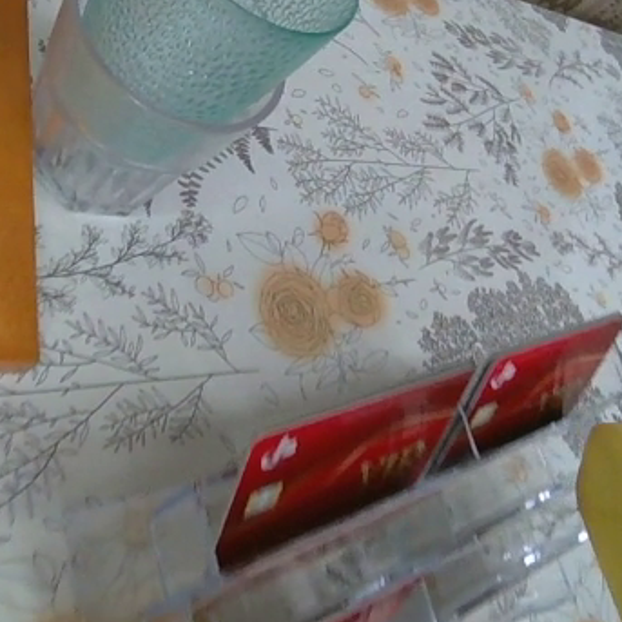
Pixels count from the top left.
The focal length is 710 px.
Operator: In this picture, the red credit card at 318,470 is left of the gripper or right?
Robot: Going by the photo, right.
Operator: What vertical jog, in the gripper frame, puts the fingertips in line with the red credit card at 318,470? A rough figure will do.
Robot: It's 7 centimetres down in the gripper's frame.
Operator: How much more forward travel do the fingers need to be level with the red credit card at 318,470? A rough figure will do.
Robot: That'd be 7 centimetres.
